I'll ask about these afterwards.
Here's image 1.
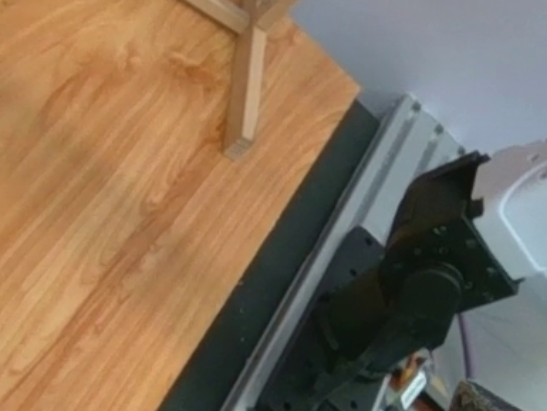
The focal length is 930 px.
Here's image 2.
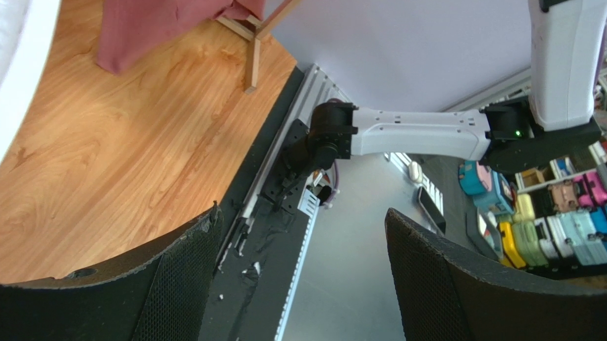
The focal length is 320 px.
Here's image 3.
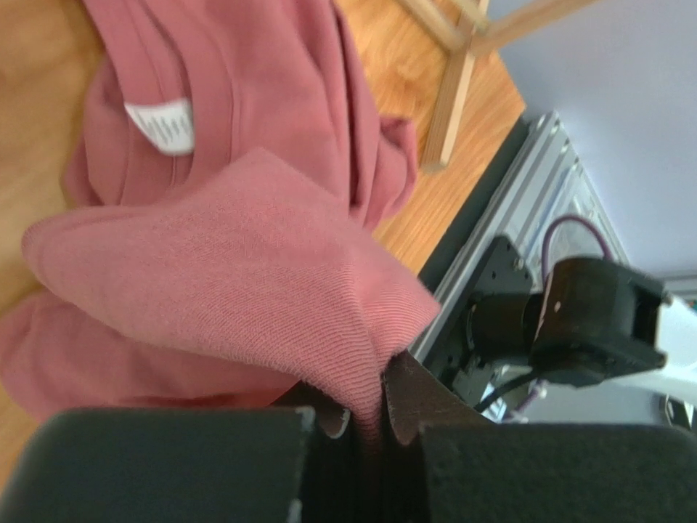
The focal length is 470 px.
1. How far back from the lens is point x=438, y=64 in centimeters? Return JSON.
{"answer_cm": 43.7}
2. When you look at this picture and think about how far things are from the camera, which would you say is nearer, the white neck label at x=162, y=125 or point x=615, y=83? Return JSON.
{"answer": "white neck label at x=162, y=125"}
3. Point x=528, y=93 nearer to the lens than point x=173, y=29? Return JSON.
{"answer": false}
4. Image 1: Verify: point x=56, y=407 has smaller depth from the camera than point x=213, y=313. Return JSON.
{"answer": true}
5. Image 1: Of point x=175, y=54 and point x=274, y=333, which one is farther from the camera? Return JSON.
{"answer": "point x=175, y=54"}
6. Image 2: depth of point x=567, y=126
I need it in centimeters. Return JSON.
{"answer_cm": 39.2}
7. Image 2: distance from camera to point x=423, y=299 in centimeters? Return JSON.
{"answer_cm": 9.9}
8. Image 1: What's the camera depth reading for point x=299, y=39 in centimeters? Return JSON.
{"answer_cm": 80.1}
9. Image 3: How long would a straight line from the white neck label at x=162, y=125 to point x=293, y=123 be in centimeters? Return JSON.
{"answer_cm": 6.8}
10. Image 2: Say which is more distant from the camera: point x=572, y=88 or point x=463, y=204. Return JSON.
{"answer": "point x=463, y=204"}
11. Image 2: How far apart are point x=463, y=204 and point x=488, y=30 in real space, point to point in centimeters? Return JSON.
{"answer_cm": 316.1}
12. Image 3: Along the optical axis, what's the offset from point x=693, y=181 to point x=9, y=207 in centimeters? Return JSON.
{"answer_cm": -30.8}
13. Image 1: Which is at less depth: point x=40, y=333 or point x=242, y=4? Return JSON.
{"answer": "point x=40, y=333"}
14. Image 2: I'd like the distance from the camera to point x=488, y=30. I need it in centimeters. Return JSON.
{"answer_cm": 62.7}
